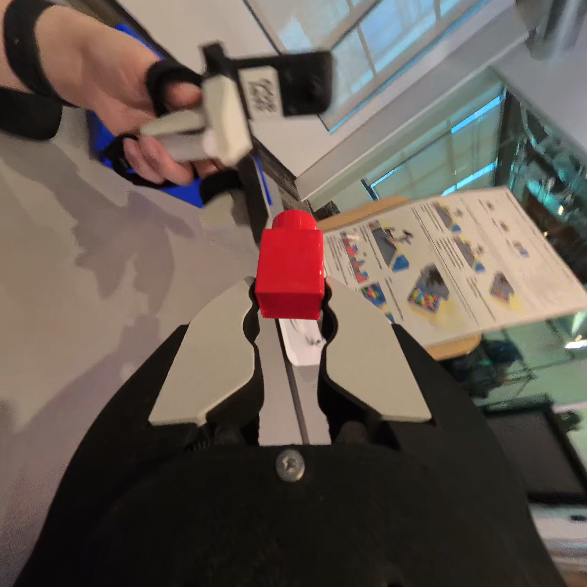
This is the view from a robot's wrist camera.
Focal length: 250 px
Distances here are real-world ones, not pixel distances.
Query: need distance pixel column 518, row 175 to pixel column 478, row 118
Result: 3.6 ft
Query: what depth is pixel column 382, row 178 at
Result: 13.9 ft
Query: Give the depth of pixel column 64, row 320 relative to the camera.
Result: 0.8 ft
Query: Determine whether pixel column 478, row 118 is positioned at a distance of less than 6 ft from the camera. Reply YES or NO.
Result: NO
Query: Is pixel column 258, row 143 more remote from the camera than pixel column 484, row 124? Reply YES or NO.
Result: NO
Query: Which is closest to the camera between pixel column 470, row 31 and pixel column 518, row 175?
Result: pixel column 470, row 31
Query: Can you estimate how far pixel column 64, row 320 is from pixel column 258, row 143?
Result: 10.9 ft
